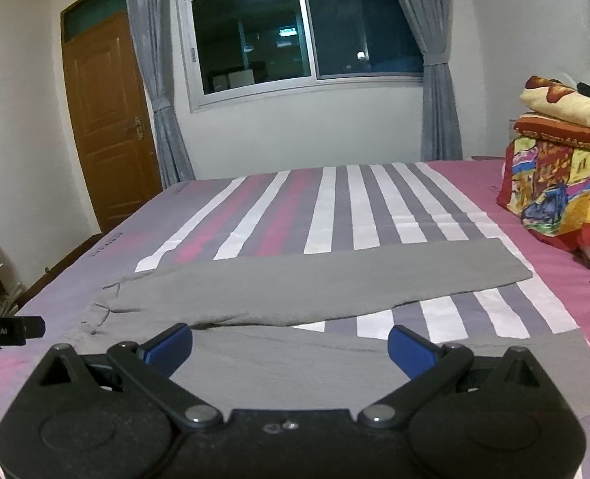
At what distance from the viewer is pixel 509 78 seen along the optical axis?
1.312 metres

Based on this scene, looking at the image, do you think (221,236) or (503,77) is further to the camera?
(503,77)

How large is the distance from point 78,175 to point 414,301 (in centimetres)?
286.2

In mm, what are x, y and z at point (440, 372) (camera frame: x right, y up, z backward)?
(40, -36, -69)

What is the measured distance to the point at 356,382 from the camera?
0.327m

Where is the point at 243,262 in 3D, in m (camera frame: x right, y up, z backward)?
(-0.111, -0.049, -0.641)

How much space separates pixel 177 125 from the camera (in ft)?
6.393

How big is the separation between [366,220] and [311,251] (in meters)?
0.202

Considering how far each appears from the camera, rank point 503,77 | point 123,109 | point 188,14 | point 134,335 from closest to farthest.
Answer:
1. point 134,335
2. point 503,77
3. point 188,14
4. point 123,109

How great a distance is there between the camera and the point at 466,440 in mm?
41

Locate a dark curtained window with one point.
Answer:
[307,37]

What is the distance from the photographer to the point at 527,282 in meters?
0.431

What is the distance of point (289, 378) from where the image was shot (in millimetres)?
347

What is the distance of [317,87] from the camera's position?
1.853 meters

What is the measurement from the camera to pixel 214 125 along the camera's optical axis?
199.2cm

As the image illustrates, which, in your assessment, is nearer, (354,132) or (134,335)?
(134,335)

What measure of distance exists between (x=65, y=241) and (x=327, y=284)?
257.3cm

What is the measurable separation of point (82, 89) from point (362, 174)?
2.404 metres
